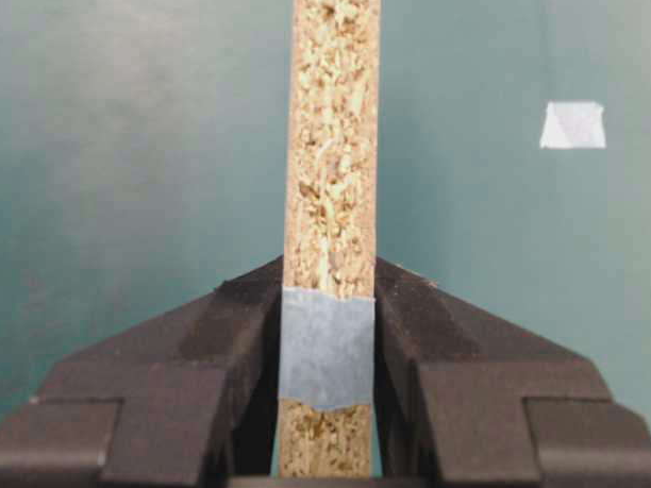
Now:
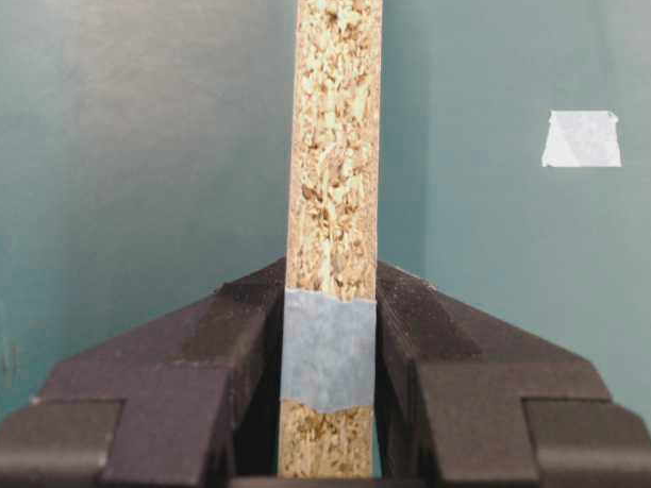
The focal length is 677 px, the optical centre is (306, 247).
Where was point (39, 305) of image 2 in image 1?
[130, 259]
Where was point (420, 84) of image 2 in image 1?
[438, 81]
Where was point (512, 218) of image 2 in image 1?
[515, 190]
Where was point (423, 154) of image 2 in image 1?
[441, 138]
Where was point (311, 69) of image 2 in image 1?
moved
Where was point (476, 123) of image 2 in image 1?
[484, 113]
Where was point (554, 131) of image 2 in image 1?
[550, 118]
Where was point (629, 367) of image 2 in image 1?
[613, 310]
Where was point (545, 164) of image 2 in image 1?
[542, 146]
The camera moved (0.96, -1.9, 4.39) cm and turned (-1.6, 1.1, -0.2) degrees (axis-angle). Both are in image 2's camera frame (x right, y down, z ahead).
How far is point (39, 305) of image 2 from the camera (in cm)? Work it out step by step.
Match in image 1: (130, 259)
Lens distortion: small
Corrected for the turn = (130, 259) rotated by (1.6, -1.1, 0.2) degrees = (116, 239)
Disparity in x = 116 - 39 = 77 px
Pixels from centre = 116 - 306 = -190 px
Depth = (focal length * move right - pixels from centre * move ahead) / disparity = (677 * 0.96 - (-190) * 4.39) / 77 = (649.92 - (-834.1)) / 77 = 1484.02 / 77 = 19.3 cm
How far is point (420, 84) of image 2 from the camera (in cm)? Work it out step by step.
Match in image 1: (438, 81)
Lens distortion: small
Corrected for the turn = (438, 81) rotated by (1.6, -1.1, 0.2) degrees = (426, 62)
Disparity in y = 62 - 84 = -22 px
Pixels from centre = 62 - 247 = -185 px
Depth = (focal length * move down - pixels from centre * move ahead) / disparity = (677 * (-1.9) - (-185) * 4.39) / (-22) = (-1286.3 - (-812.15)) / (-22) = -474.15 / (-22) = 21.6 cm
